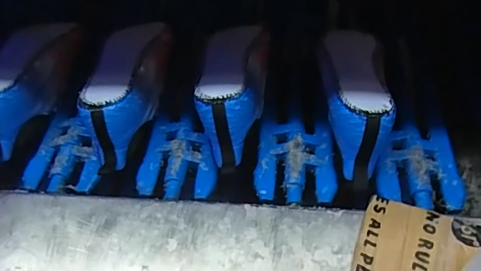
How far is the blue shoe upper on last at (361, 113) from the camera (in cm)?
51.9
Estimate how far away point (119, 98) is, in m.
0.521
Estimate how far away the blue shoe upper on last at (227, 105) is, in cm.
54.0
